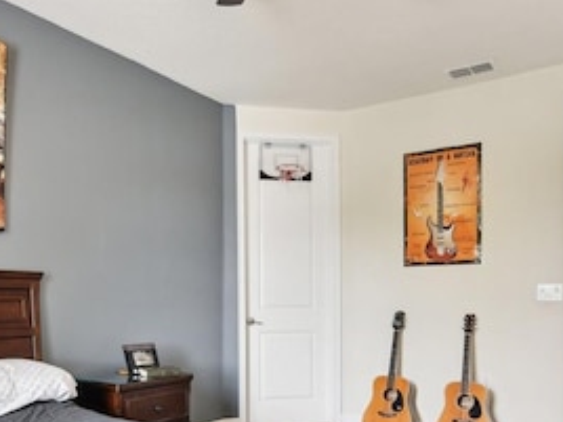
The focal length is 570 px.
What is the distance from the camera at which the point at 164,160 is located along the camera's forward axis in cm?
423

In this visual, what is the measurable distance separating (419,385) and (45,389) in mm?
2804

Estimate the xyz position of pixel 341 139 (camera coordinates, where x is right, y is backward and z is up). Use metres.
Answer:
(0.50, -4.95, 0.56)

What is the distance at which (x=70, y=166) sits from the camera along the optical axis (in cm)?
355

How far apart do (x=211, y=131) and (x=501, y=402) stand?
3008 mm

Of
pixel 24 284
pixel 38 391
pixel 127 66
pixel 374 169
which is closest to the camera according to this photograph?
pixel 38 391

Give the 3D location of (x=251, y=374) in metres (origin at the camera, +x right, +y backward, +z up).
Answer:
(-0.25, -4.51, -1.34)

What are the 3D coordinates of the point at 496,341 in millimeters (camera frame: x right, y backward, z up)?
(1546, -4042, -949)

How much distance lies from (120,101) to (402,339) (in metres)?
2.70

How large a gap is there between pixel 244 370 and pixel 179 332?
2.20ft

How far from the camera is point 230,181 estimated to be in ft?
15.6

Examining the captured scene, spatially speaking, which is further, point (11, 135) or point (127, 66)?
point (127, 66)

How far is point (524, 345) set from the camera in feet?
12.9

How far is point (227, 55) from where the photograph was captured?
3.91 metres

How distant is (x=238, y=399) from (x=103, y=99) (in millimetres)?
2413

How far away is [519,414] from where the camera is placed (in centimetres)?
387

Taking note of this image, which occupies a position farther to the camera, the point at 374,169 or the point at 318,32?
the point at 374,169

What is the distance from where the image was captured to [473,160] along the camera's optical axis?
4.32 meters

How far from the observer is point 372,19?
3443mm

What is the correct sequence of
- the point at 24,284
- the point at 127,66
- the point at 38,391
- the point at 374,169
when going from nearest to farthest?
the point at 38,391
the point at 24,284
the point at 127,66
the point at 374,169

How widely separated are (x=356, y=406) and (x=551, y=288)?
1.75 m

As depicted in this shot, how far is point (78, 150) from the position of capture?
3.61 meters
